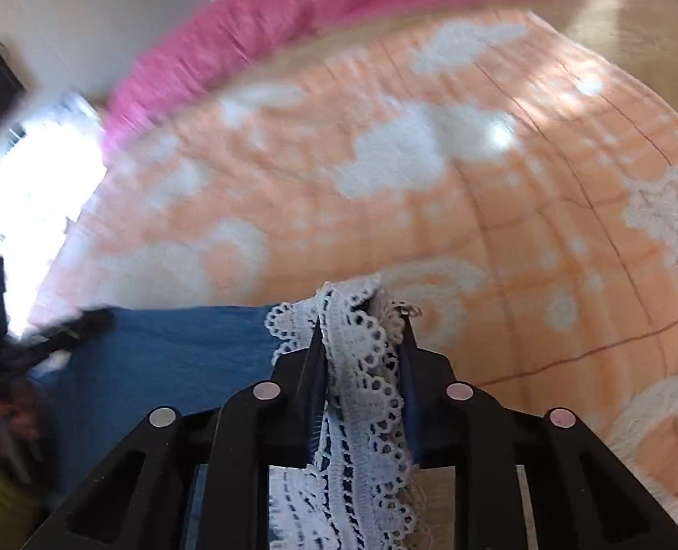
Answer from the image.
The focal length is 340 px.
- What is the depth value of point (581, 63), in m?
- 0.204 m
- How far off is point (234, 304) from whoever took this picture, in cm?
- 24.3 cm
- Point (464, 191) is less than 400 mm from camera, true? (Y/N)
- Y
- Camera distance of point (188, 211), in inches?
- 14.6 in
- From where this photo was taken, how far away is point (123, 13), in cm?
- 162.7 cm
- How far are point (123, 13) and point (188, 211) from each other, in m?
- 2.717 m
